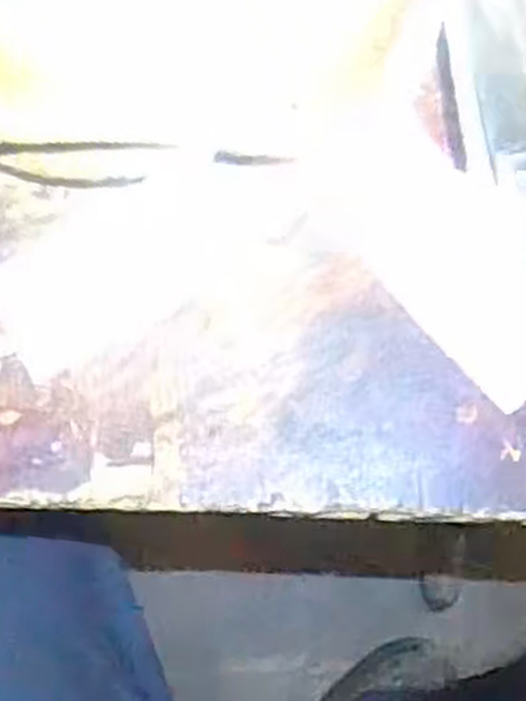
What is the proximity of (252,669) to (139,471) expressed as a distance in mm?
631

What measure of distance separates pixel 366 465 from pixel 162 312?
0.106 m

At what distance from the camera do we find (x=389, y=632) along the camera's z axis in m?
0.965

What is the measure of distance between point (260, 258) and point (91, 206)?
0.073 m

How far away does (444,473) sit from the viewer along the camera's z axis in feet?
1.374

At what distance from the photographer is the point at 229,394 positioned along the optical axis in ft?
1.400

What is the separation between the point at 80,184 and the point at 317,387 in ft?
0.421

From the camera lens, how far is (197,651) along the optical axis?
3.267 feet

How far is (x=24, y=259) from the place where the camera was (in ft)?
1.451

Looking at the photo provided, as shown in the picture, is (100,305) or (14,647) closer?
(100,305)

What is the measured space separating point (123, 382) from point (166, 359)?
20 mm

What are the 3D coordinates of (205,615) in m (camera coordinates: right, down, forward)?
(-0.059, 0.266, 1.004)

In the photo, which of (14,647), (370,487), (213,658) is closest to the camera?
(370,487)

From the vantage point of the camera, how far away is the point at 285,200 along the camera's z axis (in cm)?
44.6

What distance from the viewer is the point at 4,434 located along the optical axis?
42.3 cm

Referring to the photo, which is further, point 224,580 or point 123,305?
point 224,580

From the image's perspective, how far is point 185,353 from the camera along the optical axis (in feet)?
1.415

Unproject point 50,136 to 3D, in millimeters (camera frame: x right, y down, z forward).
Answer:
(-86, -84, 443)

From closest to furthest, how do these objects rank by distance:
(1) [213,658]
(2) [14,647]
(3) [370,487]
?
(3) [370,487], (2) [14,647], (1) [213,658]

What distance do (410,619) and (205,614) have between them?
20.8 centimetres

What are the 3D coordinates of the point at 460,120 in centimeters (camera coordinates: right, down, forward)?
(8.4, -9.4, 45.0)

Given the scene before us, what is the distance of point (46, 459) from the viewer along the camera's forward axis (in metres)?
0.420

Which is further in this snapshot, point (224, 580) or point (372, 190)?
point (224, 580)
